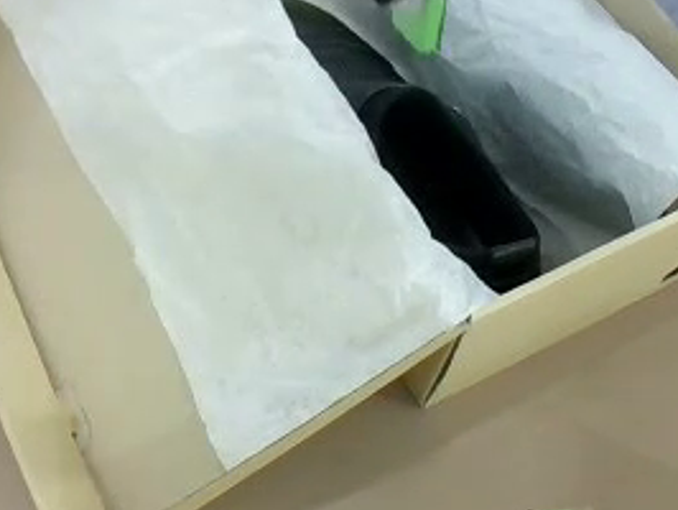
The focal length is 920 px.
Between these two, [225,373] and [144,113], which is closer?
[225,373]

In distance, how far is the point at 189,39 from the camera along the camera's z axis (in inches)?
18.78

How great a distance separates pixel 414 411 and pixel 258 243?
13.3 centimetres

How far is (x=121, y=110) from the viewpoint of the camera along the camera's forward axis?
1.600 feet

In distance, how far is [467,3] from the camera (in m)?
0.518

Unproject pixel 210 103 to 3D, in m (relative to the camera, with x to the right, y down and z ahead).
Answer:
(-0.065, -0.078, 0.464)

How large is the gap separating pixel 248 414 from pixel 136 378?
77mm

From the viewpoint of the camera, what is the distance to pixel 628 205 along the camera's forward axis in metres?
0.489

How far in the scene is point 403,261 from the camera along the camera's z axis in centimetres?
40.5

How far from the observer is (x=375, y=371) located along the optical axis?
1.303 ft

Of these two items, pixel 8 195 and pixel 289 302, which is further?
pixel 8 195

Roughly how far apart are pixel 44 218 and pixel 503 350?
0.263 metres

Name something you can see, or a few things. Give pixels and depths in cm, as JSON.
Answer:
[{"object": "shoe", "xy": [421, 154], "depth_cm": 50.2}, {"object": "box", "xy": [21, 365], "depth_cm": 46.5}]

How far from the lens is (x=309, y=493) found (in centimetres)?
46.8

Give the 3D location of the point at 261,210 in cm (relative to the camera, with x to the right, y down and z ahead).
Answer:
(-3.7, -2.1, 44.1)

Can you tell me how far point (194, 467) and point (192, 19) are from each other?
234 mm

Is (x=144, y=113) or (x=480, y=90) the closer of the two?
(x=144, y=113)

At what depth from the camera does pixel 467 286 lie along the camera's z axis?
0.398 meters
